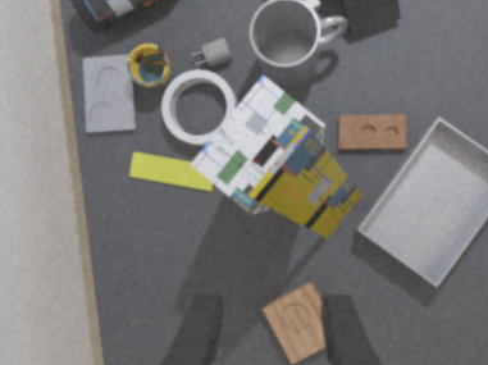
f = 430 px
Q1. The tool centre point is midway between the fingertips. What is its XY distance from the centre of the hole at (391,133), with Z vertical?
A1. 0.161m

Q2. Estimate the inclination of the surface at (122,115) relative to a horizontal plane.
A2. 0 deg

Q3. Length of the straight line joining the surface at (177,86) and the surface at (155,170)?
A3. 0.115m

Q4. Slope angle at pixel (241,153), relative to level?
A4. 0 deg

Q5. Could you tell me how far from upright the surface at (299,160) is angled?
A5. 21 deg

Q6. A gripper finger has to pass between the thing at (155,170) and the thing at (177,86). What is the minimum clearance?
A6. 0.024m

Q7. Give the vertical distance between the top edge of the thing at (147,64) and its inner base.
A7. 0.039m

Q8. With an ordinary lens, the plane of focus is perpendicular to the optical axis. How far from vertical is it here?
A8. 80 deg

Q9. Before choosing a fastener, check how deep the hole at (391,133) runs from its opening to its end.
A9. 0.005m

